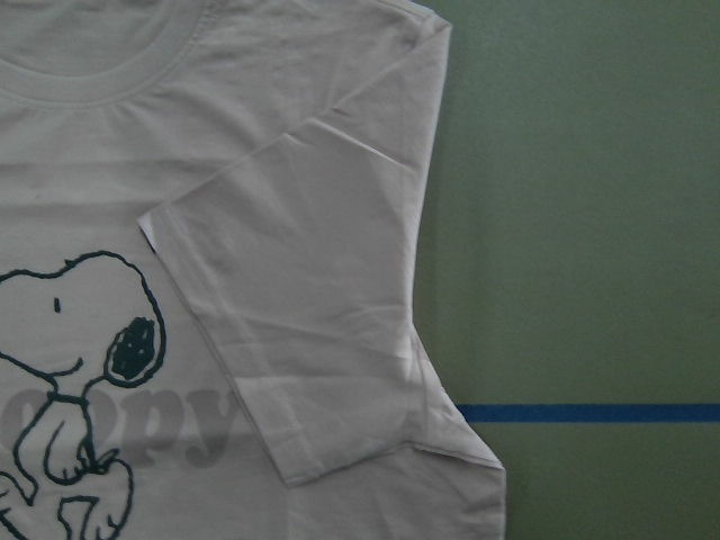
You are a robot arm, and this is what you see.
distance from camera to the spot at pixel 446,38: 11.6 inches
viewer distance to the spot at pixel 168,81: 11.9 inches
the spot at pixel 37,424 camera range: 11.6 inches
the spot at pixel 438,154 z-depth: 11.5 inches
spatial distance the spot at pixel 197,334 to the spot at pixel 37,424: 4.1 inches
